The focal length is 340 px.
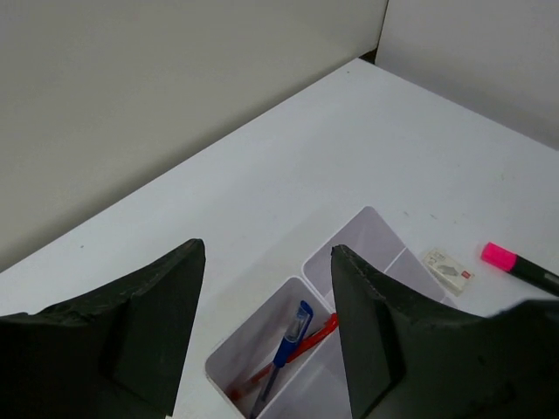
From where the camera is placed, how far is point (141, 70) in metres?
0.395

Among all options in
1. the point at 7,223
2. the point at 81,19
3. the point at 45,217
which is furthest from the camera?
the point at 45,217

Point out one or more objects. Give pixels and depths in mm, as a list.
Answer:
- blue pen (290, 339): 261 mm
- pink highlighter (515, 261): 408 mm
- red pen (316, 336): 258 mm

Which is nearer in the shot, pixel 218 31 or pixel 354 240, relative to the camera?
pixel 354 240

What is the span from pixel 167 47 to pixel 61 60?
117 mm

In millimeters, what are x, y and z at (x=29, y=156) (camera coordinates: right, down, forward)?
(-265, -59, 359)

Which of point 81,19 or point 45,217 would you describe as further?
point 45,217

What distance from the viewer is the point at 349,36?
26.21 inches

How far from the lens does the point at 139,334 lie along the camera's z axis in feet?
0.276

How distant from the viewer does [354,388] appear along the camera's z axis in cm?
10.2

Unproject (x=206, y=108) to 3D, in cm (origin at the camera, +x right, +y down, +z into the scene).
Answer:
(-10.9, -15.5, 51.0)

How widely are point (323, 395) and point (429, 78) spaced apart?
655mm

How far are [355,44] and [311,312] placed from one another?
0.627 m

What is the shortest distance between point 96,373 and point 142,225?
16.20 inches

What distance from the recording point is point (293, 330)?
257 millimetres

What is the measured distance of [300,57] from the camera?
1.958ft

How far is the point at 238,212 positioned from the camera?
1.531 ft

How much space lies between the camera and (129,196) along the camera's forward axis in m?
0.478
